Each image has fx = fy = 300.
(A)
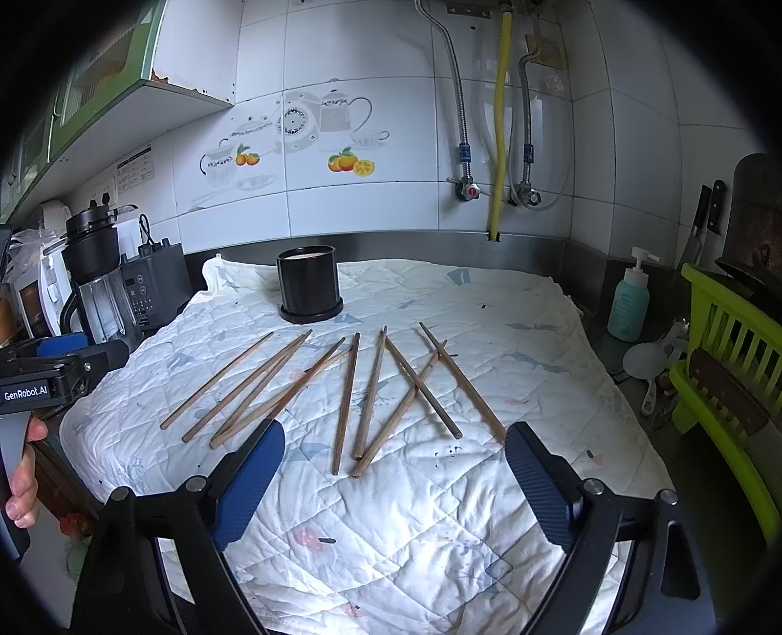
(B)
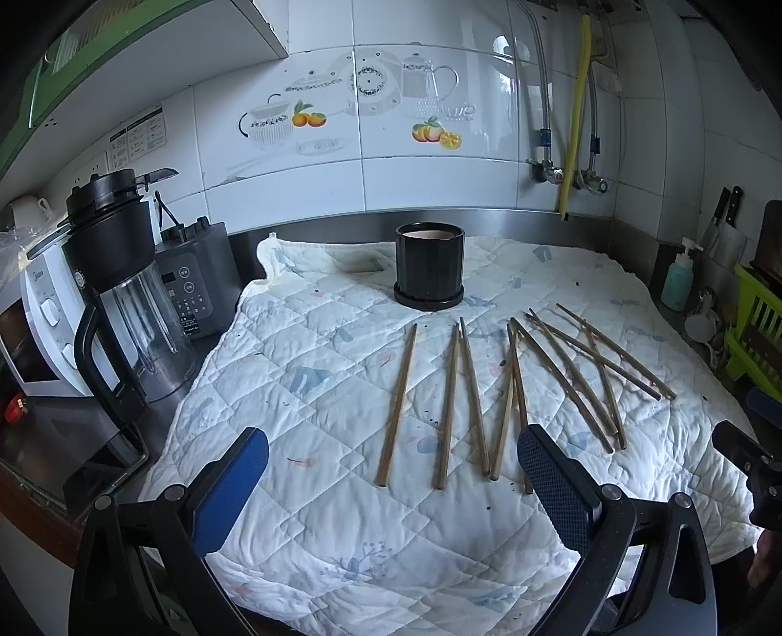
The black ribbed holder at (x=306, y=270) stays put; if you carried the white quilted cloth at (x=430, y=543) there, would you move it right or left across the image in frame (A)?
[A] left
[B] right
A
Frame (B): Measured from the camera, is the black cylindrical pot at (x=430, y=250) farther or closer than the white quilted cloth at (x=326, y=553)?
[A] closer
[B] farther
B
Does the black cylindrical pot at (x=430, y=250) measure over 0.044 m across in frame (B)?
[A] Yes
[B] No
A
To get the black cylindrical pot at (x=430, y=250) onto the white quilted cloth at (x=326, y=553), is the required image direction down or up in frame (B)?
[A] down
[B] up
A
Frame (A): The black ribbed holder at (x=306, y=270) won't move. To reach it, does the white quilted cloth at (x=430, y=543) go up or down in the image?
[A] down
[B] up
B
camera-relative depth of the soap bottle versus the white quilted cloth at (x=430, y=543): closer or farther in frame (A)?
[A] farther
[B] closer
A
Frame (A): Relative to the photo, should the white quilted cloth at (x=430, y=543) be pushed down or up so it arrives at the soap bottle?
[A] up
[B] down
A
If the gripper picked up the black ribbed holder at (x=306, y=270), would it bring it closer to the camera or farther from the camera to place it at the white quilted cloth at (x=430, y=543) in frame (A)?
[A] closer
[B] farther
A
